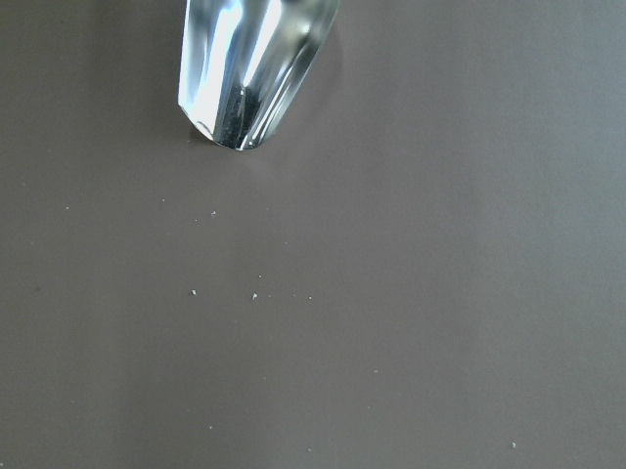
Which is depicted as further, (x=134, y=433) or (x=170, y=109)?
(x=170, y=109)

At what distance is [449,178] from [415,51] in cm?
9.4

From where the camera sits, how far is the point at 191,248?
1.006ft

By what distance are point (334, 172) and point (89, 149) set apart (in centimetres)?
17.2

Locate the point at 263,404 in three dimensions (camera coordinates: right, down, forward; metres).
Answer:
(-0.033, 0.111, 0.293)

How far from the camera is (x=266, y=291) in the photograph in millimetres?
302

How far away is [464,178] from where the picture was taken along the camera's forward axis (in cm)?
30.8

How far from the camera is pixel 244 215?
30.8 centimetres

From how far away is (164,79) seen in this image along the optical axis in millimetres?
322

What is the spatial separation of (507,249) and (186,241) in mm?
216

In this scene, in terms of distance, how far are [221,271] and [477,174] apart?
18.6 centimetres

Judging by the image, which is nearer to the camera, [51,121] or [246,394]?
[246,394]

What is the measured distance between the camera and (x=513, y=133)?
311mm

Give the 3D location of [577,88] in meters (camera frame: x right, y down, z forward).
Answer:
(0.183, -0.101, 0.314)

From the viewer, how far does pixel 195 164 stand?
313 millimetres

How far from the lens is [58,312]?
303 millimetres

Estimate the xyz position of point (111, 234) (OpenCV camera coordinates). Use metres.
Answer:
(-0.138, 0.001, 0.309)

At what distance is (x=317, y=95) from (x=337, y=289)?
13.6 cm

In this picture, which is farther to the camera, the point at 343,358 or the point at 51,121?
the point at 51,121

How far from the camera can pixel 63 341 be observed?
301 mm

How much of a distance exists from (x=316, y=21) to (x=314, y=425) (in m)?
0.266
